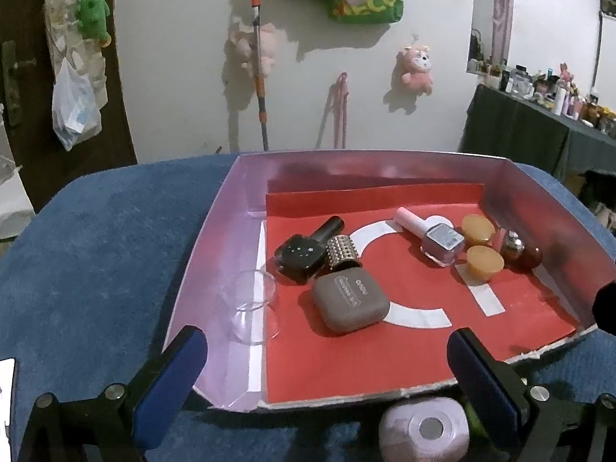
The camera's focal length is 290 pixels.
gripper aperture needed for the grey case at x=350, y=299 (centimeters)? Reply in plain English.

The real-world width of the grey case at x=350, y=299 is close to 4.7 cm.

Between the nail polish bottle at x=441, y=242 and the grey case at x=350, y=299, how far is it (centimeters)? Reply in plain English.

The direct distance between the grey case at x=350, y=299 and the nail polish bottle at x=441, y=242 works out to 11.0 cm.

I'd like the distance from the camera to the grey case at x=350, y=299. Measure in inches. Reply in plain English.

The grey case at x=350, y=299 is at a depth of 7.9 in.

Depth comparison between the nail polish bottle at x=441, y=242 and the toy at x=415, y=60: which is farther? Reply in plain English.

Between the nail polish bottle at x=441, y=242 and the toy at x=415, y=60, the one lying at greater depth is the toy.

